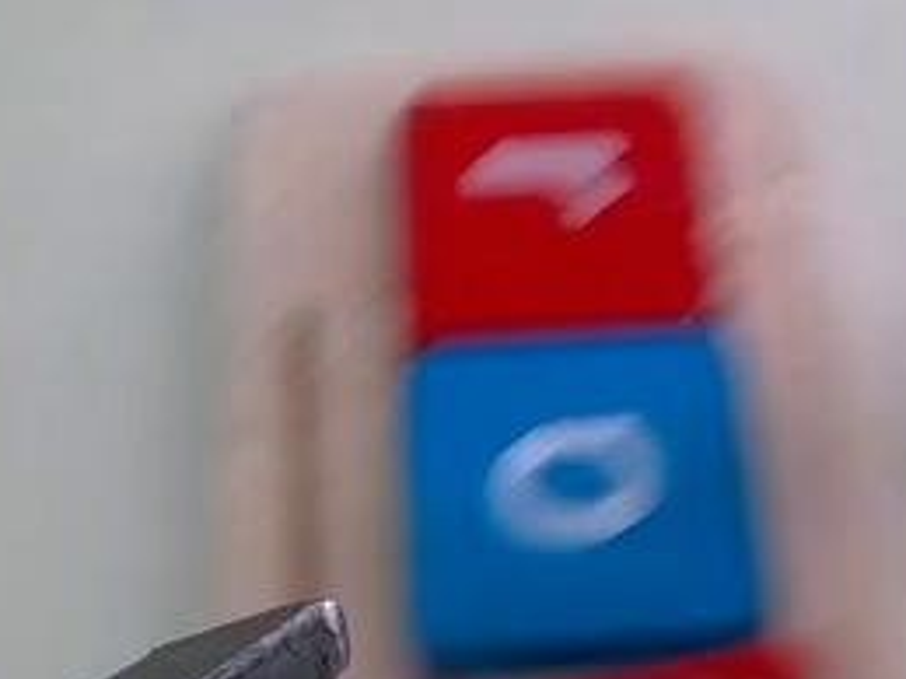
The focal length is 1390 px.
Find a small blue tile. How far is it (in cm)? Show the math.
Position in the image: (582, 533)
Endpoints: (409, 513), (743, 485)
Span in the image = sqrt((743 - 409)^2 + (513 - 485)^2) = 335 px
True span: about 2.9 cm
Depth = focal length * true span / span in the image = 1390 * 2.9 / 335 = 12.0 cm
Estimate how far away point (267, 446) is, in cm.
12.7
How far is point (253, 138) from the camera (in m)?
0.142
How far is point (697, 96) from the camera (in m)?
0.139
